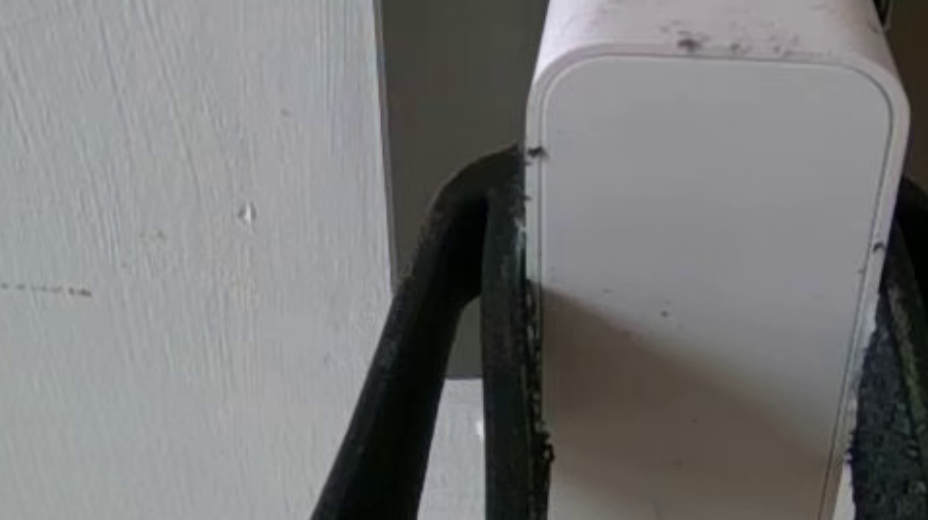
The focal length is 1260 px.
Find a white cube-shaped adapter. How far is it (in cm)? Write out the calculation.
Pixel: (715, 138)
Edge pixels: (528, 205), (888, 227)
Apparent span = sqrt((888 - 528)^2 + (227 - 205)^2) = 361 px
Real span ≈ 3.0 cm
Distance = focal length * real span / apparent span = 1260 * 3.0 / 361 = 10.5 cm
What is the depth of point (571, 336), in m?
0.111
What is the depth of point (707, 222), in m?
0.105
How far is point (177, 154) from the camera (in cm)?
17.5
